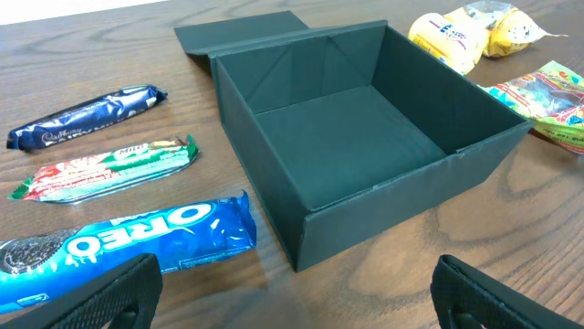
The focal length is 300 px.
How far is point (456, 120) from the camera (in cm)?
28.2
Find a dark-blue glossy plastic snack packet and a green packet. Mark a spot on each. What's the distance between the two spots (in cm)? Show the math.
Dark-blue glossy plastic snack packet: pixel (100, 112), depth ≈ 29.3 cm
Green packet: pixel (69, 182), depth ≈ 23.3 cm
Offset in the image plane ≈ 6.7 cm
Depth offset = 29.3 − 23.3 = 6.0 cm
Straight-line distance = √(offset in the image plane² + depth offset²) = √(6.7² + 6.0²) = 9.0 cm
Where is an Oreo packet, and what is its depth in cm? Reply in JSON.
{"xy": [195, 233], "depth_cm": 19.7}
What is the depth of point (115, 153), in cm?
24.9
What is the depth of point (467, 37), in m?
0.370
